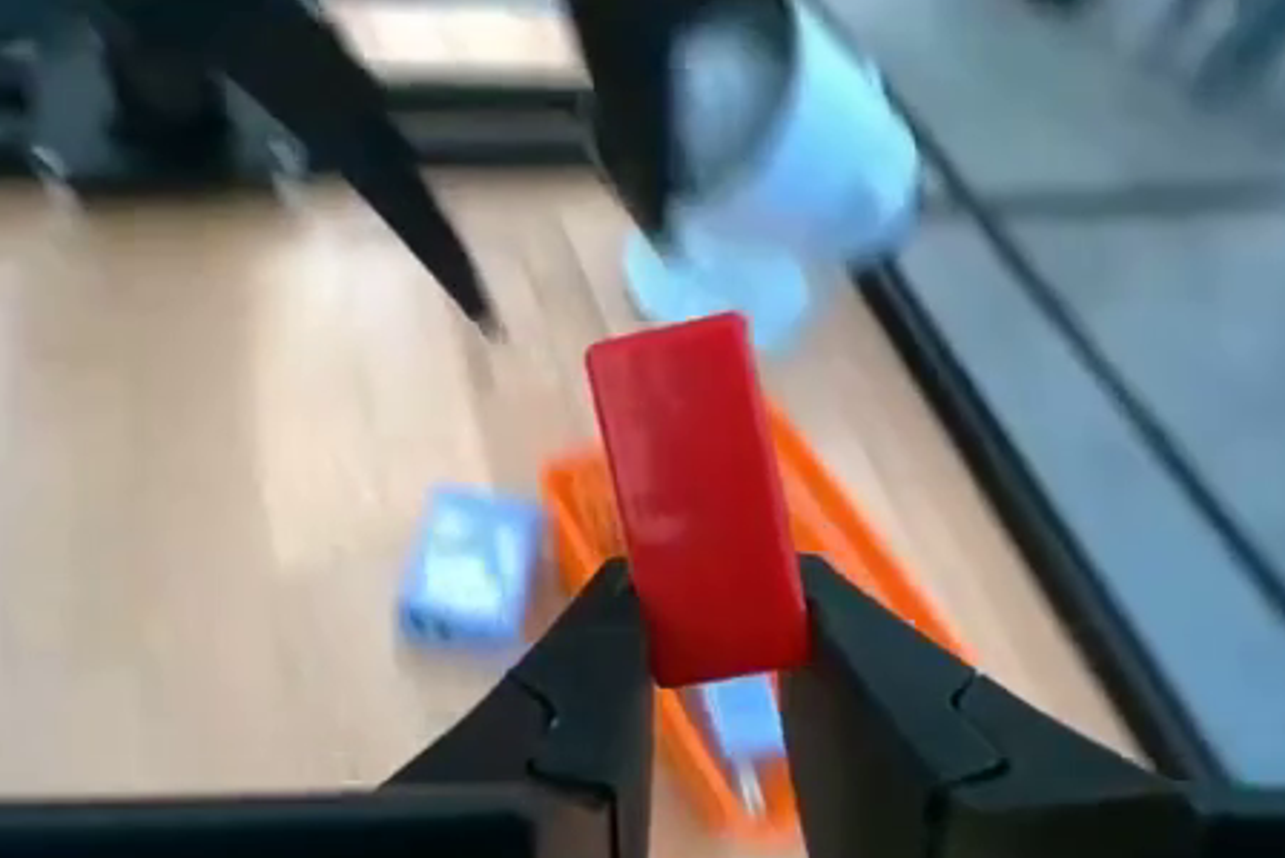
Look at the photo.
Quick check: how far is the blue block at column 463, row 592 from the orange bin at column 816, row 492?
148 millimetres
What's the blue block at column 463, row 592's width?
44 millimetres
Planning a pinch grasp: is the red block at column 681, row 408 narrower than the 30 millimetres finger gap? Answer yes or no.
yes
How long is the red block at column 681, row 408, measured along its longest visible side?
34 millimetres
